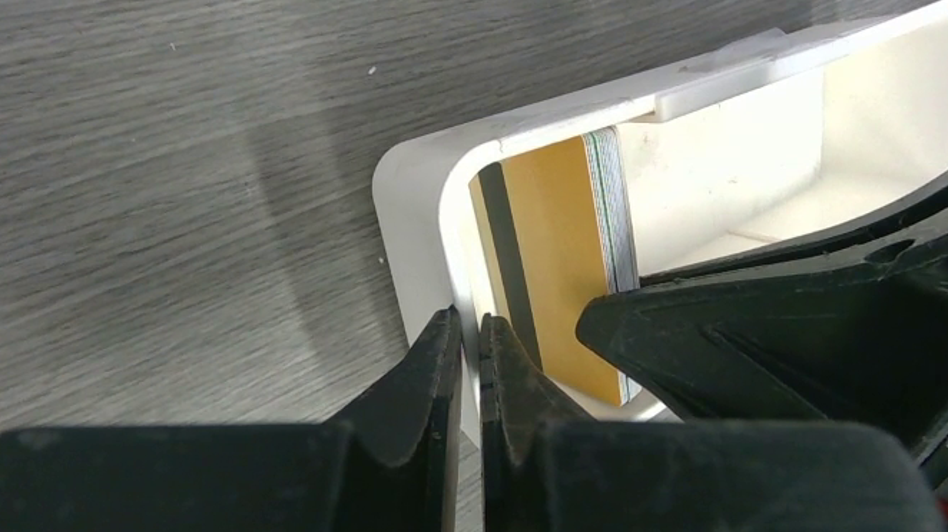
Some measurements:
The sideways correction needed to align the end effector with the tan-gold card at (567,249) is 1.2 inches right.
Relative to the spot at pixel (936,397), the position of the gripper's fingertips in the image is higher.
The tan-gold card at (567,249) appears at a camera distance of 7.4 inches.
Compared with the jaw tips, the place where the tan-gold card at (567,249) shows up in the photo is higher.
